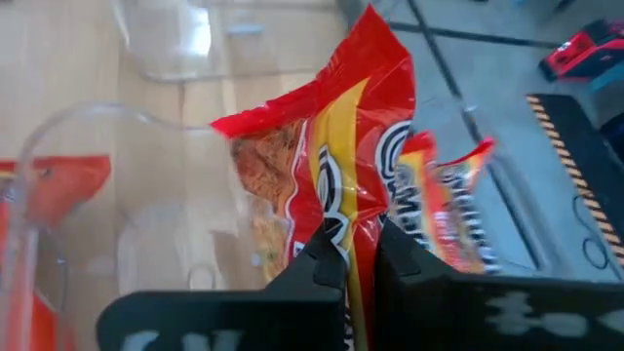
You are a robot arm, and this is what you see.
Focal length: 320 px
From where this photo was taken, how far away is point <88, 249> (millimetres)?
Looks like 198 mm.
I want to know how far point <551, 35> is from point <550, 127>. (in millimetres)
Roughly 1038 mm.
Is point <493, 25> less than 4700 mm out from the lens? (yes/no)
yes
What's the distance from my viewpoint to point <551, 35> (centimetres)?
Roughly 235.3 cm from the viewpoint.
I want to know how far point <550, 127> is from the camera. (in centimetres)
Roughly 180.7 cm.
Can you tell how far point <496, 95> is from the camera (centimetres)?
Estimated at 179.5 cm.
